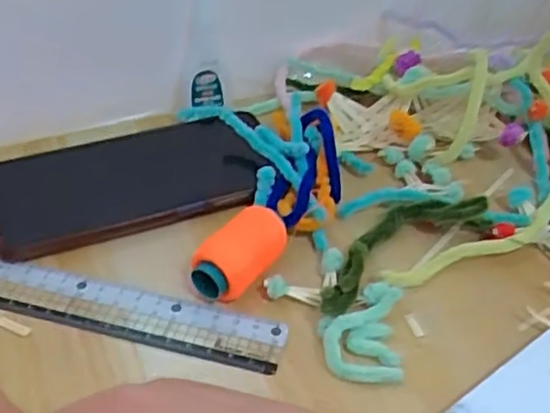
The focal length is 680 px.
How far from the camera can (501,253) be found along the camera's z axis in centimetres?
35.6

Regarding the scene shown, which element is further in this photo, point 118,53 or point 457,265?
point 118,53

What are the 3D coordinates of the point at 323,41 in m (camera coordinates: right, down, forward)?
(0.034, -0.118, 0.485)

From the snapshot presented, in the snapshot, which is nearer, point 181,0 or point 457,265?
point 457,265

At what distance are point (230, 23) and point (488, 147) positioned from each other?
0.181 m

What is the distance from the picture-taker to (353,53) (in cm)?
48.7

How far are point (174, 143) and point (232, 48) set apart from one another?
0.286 ft

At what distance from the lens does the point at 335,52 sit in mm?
484

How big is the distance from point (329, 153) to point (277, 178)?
0.129ft

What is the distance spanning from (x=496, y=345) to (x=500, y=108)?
0.612 feet

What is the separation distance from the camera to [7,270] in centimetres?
34.2

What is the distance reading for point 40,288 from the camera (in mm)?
336

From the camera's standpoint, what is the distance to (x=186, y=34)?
437 mm

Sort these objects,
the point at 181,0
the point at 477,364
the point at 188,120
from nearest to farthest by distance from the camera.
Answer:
the point at 477,364 < the point at 181,0 < the point at 188,120

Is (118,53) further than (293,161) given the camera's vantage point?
Yes

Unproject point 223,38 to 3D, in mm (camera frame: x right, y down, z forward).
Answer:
(-34, -110, 447)

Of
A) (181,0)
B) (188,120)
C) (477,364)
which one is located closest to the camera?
(477,364)

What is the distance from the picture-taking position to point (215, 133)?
1.388 feet

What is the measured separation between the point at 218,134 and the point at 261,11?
0.079 m

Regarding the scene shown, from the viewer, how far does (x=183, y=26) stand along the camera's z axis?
0.424m

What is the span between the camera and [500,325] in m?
0.332

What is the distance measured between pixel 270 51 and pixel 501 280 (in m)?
0.230

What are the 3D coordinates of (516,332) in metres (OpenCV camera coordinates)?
(0.117, 0.061, 0.329)
